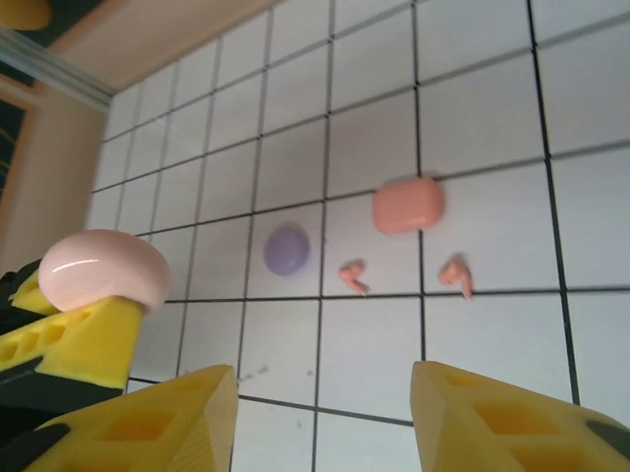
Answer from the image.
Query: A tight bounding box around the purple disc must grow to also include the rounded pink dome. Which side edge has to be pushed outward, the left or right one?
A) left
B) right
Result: A) left
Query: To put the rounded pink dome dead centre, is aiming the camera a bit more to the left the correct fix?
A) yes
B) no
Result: A) yes
